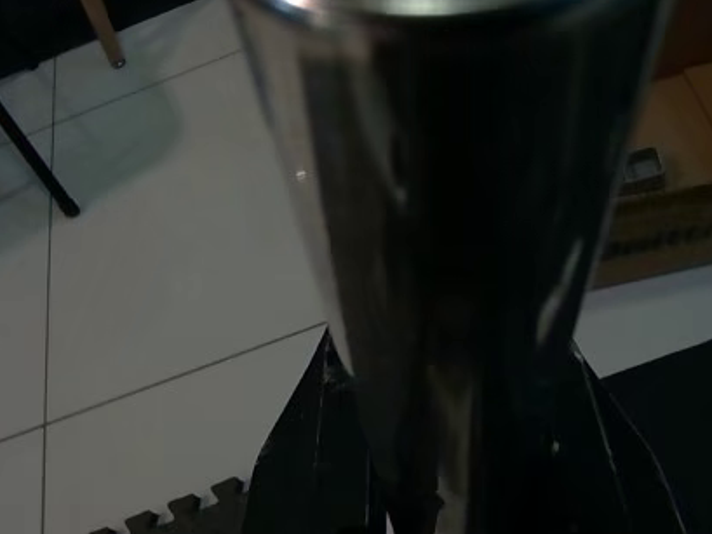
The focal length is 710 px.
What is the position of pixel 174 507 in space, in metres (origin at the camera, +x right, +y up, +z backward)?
(-0.211, -0.282, -0.851)

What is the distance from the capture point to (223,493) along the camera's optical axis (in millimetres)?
838

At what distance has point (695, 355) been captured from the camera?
2.569 ft

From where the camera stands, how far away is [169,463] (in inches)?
35.17

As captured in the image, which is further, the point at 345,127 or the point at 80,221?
the point at 80,221

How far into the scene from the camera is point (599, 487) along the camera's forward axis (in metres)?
0.07

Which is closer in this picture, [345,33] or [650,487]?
[345,33]

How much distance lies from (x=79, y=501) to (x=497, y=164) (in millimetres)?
973

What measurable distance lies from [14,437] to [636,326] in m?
0.82

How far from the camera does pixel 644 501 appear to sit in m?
0.06

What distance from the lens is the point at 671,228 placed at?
74.0 centimetres

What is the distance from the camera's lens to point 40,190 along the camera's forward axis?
3.950 feet

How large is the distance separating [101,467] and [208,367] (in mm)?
177

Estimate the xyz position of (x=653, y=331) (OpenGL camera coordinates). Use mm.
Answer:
(347, -76, -807)

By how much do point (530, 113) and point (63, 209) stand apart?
3.906ft

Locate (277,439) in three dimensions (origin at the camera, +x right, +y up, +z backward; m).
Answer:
(-0.008, -0.018, -0.073)

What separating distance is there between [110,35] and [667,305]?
1.04m

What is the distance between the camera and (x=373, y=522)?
0.06 meters

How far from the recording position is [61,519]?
901 mm

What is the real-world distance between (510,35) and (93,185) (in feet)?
3.99

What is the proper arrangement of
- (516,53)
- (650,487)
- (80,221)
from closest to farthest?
1. (516,53)
2. (650,487)
3. (80,221)

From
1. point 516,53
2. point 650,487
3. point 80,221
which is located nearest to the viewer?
point 516,53
